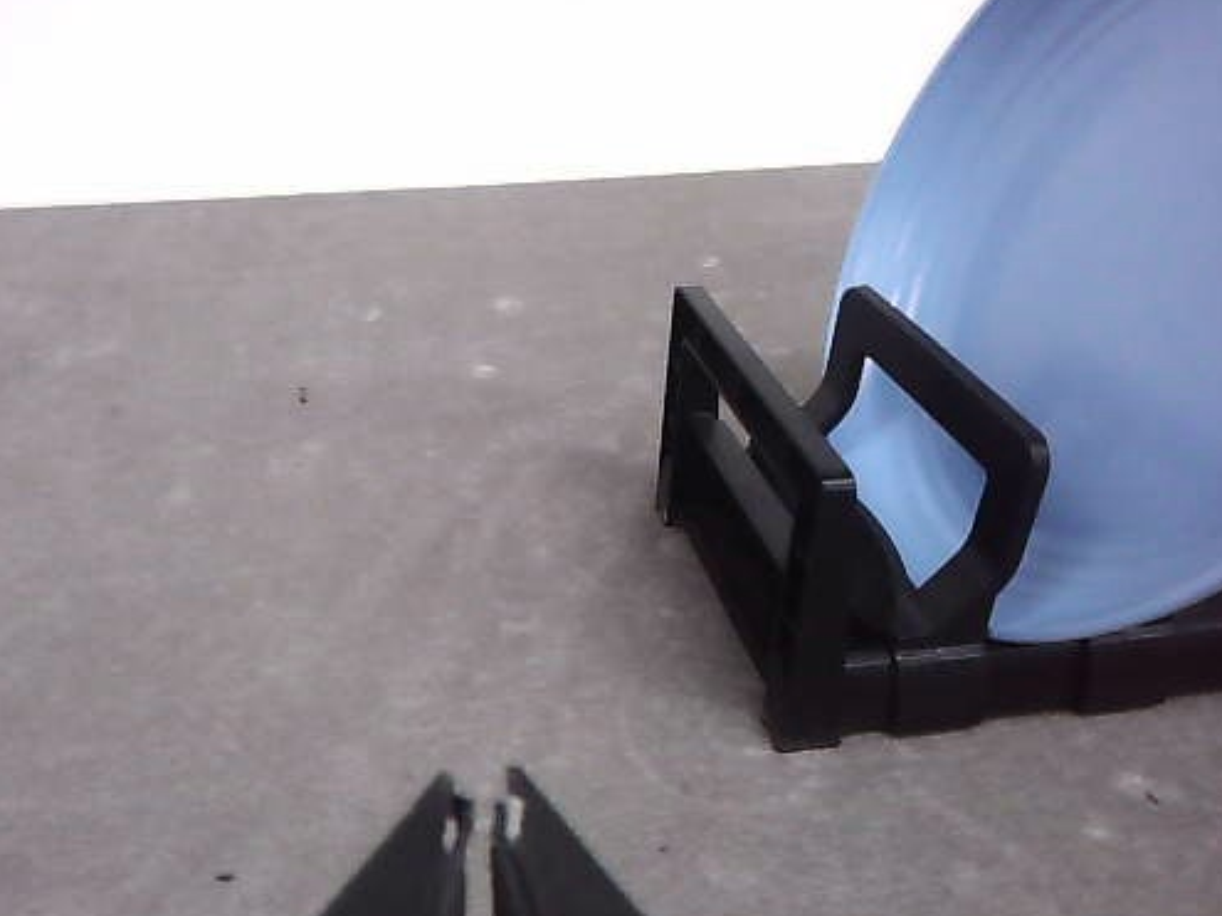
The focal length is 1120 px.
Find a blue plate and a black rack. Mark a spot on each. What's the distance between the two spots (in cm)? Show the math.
Blue plate: pixel (1047, 218), depth ≈ 32.8 cm
Black rack: pixel (860, 650), depth ≈ 28.4 cm
Offset across the image ≈ 14.0 cm
Depth offset = 32.8 - 28.4 = 4.4 cm
Distance = √(offset across the image² + depth offset²) = √(14.0² + 4.4²) = 14.7 cm
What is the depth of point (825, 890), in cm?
25.1
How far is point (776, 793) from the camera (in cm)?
27.5
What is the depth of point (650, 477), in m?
0.40
